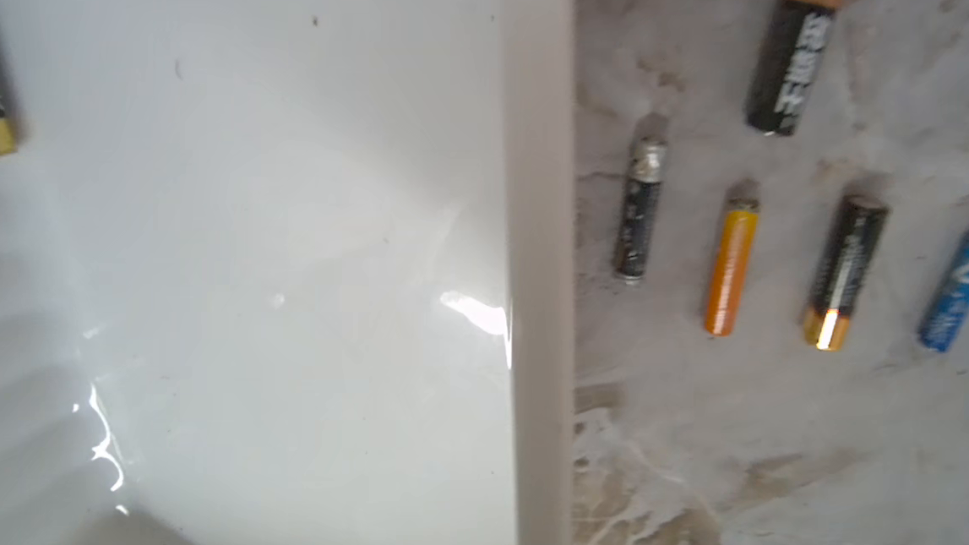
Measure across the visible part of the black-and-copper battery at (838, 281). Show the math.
True size ~ 5.1 cm
Endpoints: (816, 347), (868, 196)
Size in the image = sqrt((868 - 816)**2 + (347 - 196)**2) = 160 px
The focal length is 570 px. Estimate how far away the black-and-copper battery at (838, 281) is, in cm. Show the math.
Distance = focal length * true size / size in the image = 570 * 5.1 / 160 = 18.2 cm
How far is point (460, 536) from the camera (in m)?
0.165
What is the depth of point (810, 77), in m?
0.155
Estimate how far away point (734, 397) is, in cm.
21.7
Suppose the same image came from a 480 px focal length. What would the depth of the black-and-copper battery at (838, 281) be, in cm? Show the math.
Distance = focal length * true size / size in the image = 480 * 5.1 / 160 = 15.3 cm
